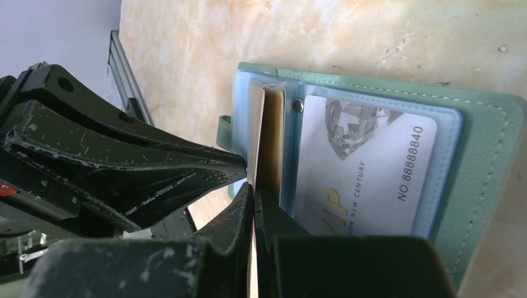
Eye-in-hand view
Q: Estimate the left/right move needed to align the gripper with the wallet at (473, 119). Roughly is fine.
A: 67 millimetres right.
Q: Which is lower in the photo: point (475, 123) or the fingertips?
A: The fingertips.
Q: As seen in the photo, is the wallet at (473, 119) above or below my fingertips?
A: Above.
